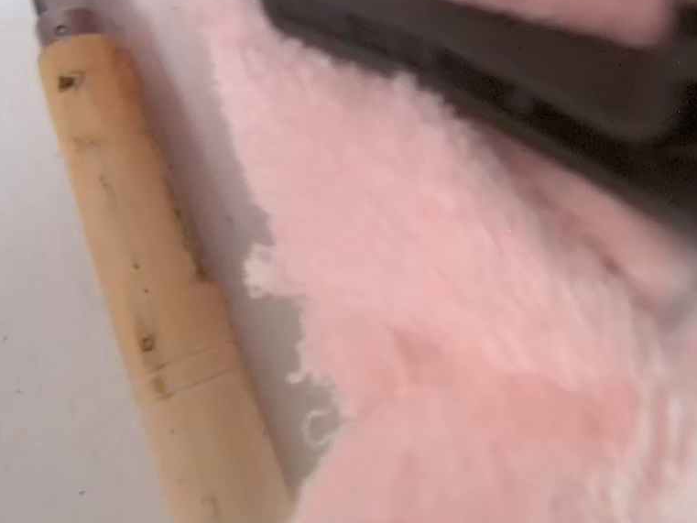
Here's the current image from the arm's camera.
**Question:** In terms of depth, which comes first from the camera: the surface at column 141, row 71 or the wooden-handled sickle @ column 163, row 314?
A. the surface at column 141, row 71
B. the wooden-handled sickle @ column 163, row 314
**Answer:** B

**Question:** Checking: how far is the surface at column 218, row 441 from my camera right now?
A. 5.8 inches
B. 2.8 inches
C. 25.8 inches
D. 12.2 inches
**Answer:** A

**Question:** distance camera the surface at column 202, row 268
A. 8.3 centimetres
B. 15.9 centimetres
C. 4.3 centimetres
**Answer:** B

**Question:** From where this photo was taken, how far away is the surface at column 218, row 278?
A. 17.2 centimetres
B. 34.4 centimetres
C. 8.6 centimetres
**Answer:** A

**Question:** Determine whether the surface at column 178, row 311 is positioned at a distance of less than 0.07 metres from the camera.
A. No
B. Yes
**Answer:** A

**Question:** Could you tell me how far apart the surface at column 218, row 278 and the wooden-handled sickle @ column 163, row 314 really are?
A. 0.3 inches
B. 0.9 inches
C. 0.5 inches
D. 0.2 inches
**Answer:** B

